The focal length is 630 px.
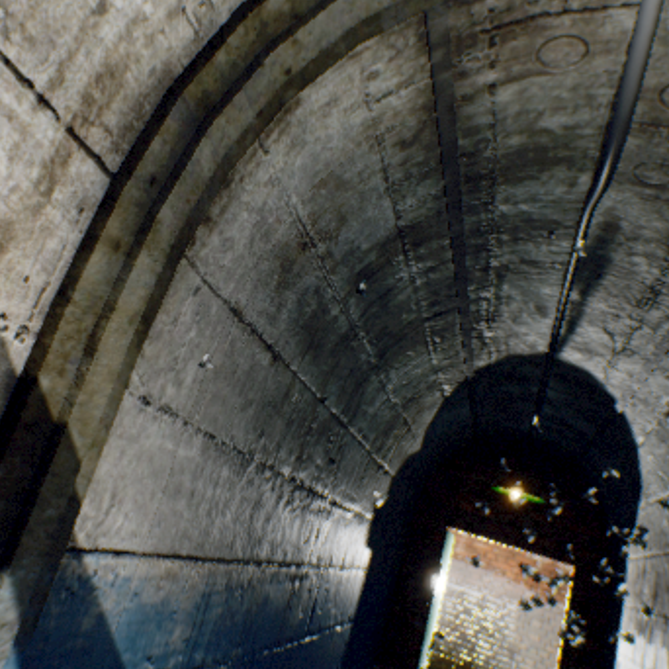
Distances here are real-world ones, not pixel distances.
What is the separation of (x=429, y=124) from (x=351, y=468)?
6.86 ft

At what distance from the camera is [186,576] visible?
1770 mm

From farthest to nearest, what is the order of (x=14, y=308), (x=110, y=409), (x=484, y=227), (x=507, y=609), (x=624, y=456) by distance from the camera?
(x=507, y=609), (x=624, y=456), (x=484, y=227), (x=110, y=409), (x=14, y=308)

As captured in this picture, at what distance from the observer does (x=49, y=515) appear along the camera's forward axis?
3.45ft

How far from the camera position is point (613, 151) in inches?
54.8

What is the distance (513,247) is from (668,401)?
134 cm

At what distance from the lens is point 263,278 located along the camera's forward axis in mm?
1779

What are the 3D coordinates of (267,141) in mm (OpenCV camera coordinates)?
(-169, -466, 1481)

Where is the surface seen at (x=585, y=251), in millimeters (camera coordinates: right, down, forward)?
(952, -330, 2582)

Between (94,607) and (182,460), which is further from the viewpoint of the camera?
(182,460)

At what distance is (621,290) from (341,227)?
138 cm

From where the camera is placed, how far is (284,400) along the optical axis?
88.1 inches

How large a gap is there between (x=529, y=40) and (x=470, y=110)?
0.83 feet

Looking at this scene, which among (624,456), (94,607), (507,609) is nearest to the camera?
(94,607)

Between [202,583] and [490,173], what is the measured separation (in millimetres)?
1585

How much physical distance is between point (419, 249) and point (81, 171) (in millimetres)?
1617

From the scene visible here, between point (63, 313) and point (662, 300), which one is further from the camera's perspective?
point (662, 300)

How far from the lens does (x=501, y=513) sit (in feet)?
20.0

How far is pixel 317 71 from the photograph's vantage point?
139cm

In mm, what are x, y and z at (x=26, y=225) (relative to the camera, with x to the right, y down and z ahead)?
(-498, -175, 942)

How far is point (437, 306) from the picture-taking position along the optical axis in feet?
9.89

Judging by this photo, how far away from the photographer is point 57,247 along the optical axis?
1.02 m
